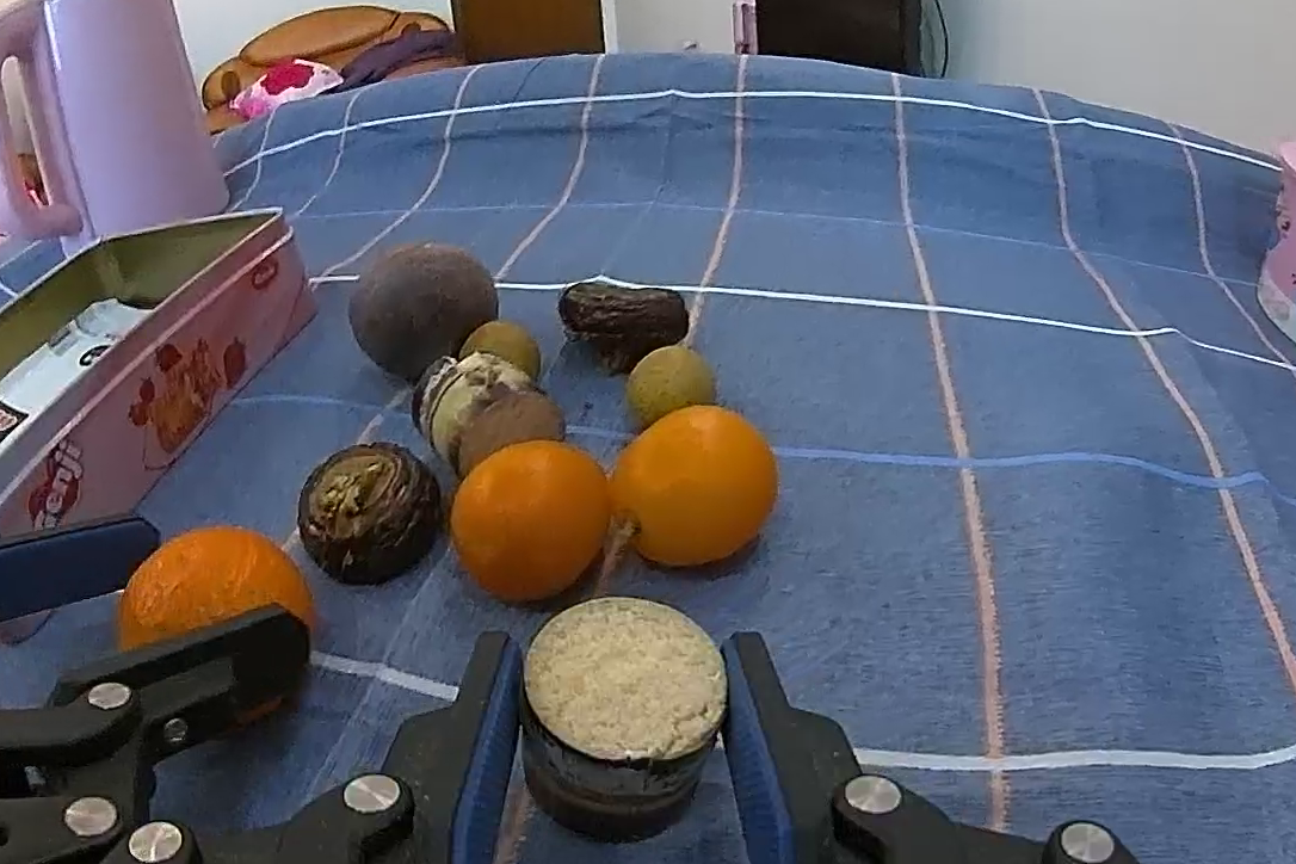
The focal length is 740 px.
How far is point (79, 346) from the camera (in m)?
0.30
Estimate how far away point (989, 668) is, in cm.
13.7
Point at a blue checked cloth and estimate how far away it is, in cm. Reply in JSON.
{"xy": [1191, 587], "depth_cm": 14.1}
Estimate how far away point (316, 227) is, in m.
0.39
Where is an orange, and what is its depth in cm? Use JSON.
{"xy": [535, 506], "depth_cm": 15.5}
